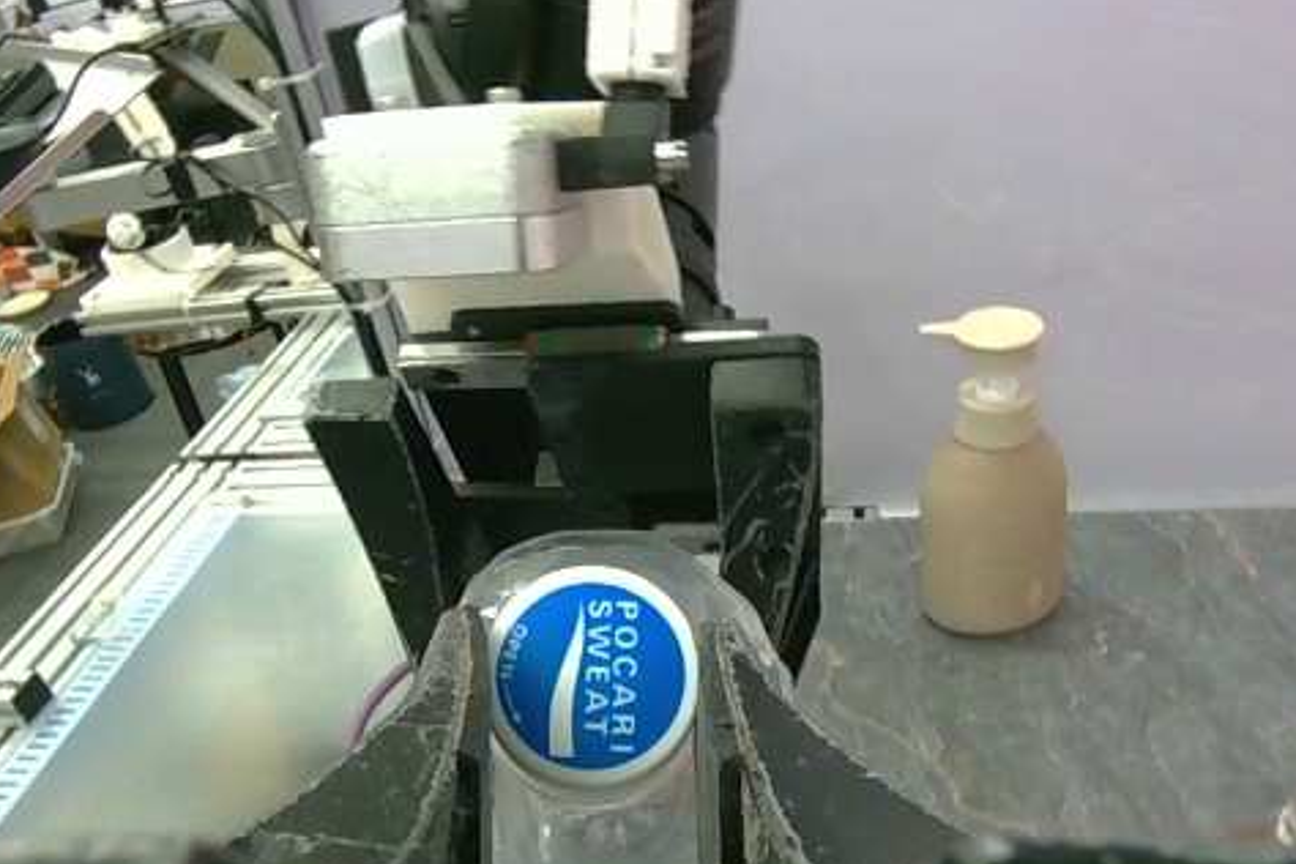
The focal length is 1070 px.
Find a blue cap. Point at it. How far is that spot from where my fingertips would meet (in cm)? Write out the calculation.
Where the fingertips would meet: at (606, 639), depth ≈ 14.9 cm
Blue cap: at (591, 646), depth ≈ 14.2 cm
Ahead = object depth - fingertip depth = 14.2 - 14.9 = -0.7 cm
Right of the fingertips ≈ -0.2 cm
Down from the fingertips ≈ 0.0 cm
Straight-line distance = √(ahead² + right² + down²) = √((-0.7)² + (-0.2)² + 0.0²) = 0.7 cm
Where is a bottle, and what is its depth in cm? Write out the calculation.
Position in the image: (993, 509)
Edges: (928, 470), (1064, 470)
Apparent span = 1064 - 928 = 136 px
Actual span ≈ 7.8 cm
Depth = focal length · actual span / apparent span = 1070 · 7.8 / 136 = 61.4 cm
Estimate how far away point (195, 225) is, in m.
1.409
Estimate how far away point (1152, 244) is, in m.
0.714
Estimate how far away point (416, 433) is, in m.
0.231
